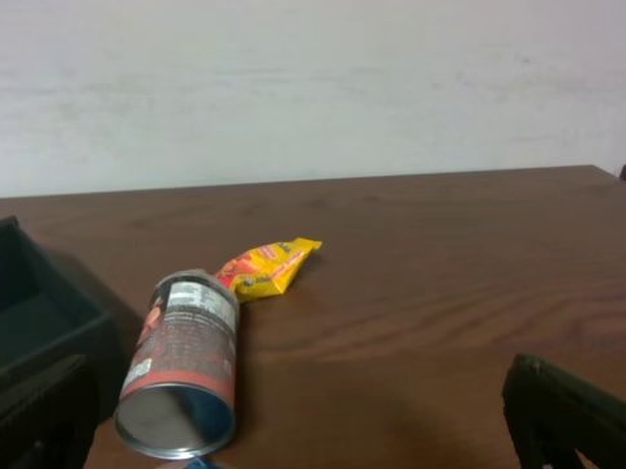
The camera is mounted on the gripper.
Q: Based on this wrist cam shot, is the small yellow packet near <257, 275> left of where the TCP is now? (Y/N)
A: Y
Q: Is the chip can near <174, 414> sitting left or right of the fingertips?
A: left
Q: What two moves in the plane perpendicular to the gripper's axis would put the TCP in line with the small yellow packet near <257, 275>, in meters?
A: 0.036 to the left, 0.118 down
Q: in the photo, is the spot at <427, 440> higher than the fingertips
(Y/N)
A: N
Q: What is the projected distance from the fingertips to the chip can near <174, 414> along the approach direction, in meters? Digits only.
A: 0.097
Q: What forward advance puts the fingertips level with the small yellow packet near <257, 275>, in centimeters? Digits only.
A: 25.2
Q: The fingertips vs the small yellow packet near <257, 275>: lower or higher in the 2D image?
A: lower
